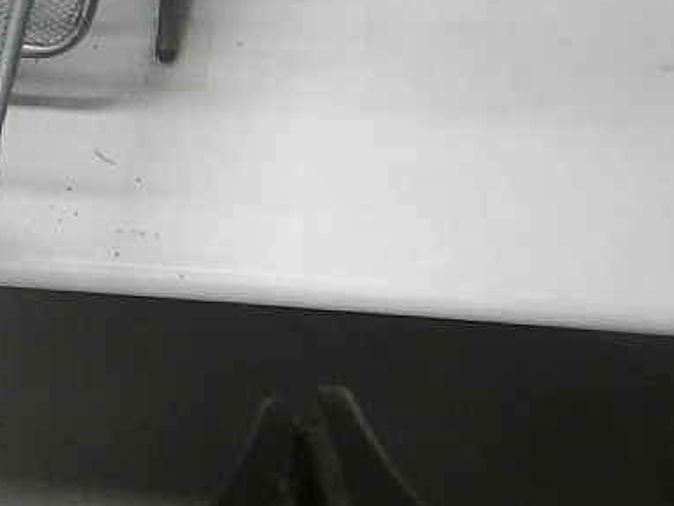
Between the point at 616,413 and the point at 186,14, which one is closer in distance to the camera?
the point at 186,14

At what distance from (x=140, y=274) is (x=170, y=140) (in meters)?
0.067

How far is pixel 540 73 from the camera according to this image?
41.8 centimetres

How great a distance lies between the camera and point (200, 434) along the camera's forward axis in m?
1.110

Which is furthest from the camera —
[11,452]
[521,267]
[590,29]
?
[11,452]

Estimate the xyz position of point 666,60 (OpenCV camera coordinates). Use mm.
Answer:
(156, -91, 419)

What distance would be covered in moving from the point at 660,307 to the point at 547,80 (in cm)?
11.8

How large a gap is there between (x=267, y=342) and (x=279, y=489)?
1067 millimetres

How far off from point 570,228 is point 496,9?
0.387 feet

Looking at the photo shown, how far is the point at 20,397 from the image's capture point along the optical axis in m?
1.126

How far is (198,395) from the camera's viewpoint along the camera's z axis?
1.124 metres

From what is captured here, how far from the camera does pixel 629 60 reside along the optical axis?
419mm

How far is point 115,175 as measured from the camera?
404 millimetres

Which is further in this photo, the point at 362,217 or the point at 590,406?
the point at 590,406

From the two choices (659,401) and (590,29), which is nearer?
(590,29)

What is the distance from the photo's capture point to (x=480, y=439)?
111.0 centimetres

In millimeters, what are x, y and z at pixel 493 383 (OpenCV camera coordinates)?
(200, 167, 1133)

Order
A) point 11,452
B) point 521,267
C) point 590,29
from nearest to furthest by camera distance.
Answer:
point 521,267 → point 590,29 → point 11,452

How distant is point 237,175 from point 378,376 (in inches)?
30.11

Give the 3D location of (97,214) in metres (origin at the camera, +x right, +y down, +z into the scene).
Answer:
(-0.111, -0.018, 0.398)

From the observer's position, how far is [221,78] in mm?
419

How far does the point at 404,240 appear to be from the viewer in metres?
0.392

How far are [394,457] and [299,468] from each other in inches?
41.14
